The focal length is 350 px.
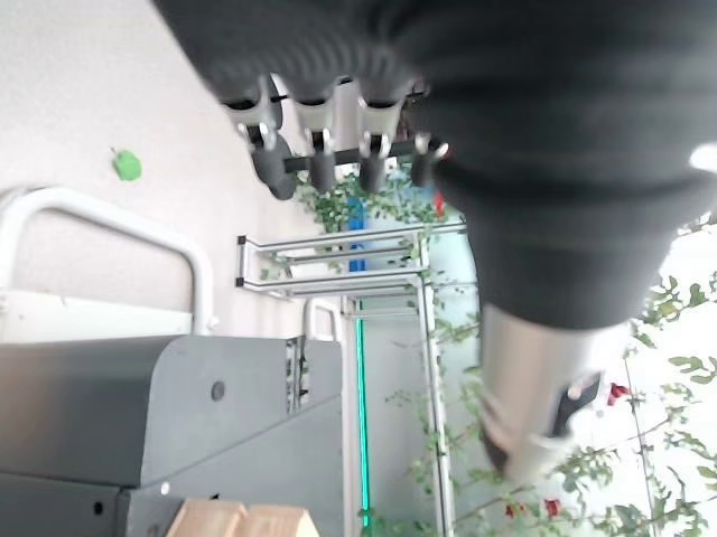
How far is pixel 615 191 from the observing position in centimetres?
5.4

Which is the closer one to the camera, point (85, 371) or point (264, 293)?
point (85, 371)

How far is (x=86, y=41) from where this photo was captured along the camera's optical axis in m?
0.705

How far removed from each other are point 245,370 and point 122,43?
842mm

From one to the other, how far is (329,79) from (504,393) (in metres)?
0.088

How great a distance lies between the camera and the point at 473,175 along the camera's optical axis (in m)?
0.065

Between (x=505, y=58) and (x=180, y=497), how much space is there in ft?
1.305

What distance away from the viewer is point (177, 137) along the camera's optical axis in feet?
3.048

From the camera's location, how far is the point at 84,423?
0.998 ft

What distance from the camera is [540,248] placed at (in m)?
0.062

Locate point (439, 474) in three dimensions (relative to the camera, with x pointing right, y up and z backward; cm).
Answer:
(17.6, -45.2, -84.4)

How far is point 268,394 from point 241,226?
82.5cm

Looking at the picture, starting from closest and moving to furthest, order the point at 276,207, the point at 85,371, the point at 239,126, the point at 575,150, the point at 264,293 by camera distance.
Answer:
the point at 575,150, the point at 239,126, the point at 85,371, the point at 264,293, the point at 276,207

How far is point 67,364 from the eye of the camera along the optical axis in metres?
0.334

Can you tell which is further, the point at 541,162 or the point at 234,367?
the point at 234,367

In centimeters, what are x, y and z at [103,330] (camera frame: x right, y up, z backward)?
(-47.8, -8.0, -64.1)

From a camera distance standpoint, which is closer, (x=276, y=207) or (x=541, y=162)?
(x=541, y=162)

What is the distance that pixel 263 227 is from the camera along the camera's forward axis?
51.75 inches

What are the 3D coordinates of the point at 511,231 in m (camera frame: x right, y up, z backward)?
(0.026, 0.010, -0.064)

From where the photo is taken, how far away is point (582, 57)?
46 mm

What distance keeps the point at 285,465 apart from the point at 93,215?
56.5 cm

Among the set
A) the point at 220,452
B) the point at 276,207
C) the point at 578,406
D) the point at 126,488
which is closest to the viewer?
the point at 578,406

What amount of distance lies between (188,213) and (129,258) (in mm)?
245
